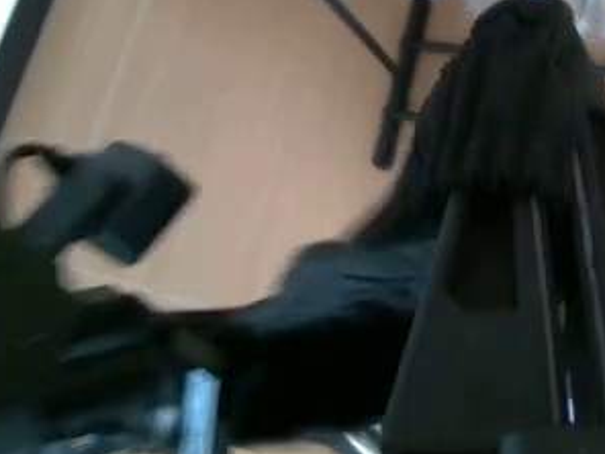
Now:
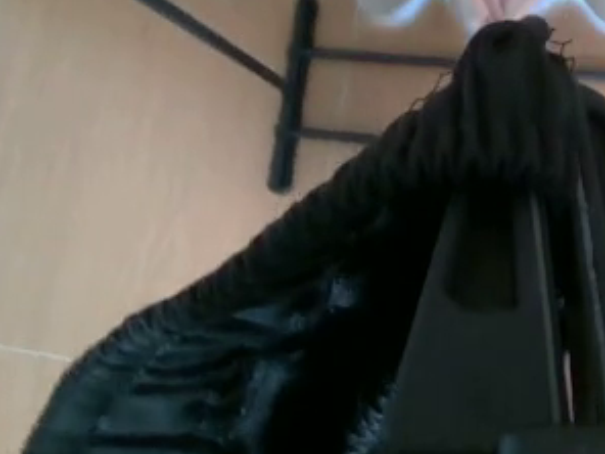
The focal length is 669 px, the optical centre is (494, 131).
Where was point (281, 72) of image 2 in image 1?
[395, 60]
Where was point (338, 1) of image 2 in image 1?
[450, 1]
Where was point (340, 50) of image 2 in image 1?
[446, 44]
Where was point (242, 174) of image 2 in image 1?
[350, 149]
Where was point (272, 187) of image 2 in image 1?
[376, 162]
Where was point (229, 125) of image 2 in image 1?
[343, 105]
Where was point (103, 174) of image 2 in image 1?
[228, 140]
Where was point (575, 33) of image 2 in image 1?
out of view
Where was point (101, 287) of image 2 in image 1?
[217, 239]
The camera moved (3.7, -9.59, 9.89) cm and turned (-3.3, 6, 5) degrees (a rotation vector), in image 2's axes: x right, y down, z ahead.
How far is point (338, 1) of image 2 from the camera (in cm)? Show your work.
In image 1: (450, 1)
Lens distortion: small
With the camera's turn undone = (450, 1) rotated by (3.3, -6, -5) degrees = (365, -34)
Shift in y = -34 − 1 = -35 px
Pixels from centre = -34 − 131 = -165 px
Depth = (focal length × move down − pixels from centre × move ahead) ÷ shift = (669 × (-9.59) − (-165) × 9.89) ÷ (-35) = (-6415.71 − (-1631.85)) ÷ (-35) = -4783.86 ÷ (-35) = 136.7 cm
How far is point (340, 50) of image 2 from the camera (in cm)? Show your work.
In image 1: (446, 44)
Lens distortion: small
With the camera's turn undone = (446, 44) rotated by (3.3, -6, -5) degrees = (365, 11)
Shift in y = 11 − 50 = -39 px
Pixels from centre = 11 − 131 = -120 px
Depth = (focal length × move down − pixels from centre × move ahead) ÷ shift = (669 × (-9.59) − (-120) × 9.89) ÷ (-39) = (-6415.71 − (-1186.8)) ÷ (-39) = -5228.91 ÷ (-39) = 134.1 cm
